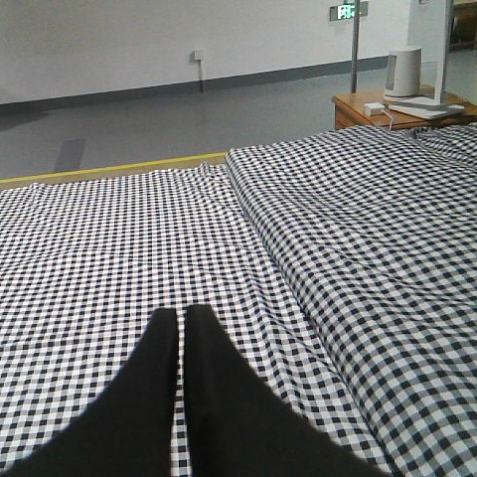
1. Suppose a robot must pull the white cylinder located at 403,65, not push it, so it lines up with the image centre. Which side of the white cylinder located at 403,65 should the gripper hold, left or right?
left
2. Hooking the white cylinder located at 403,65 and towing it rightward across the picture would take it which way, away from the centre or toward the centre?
away from the centre
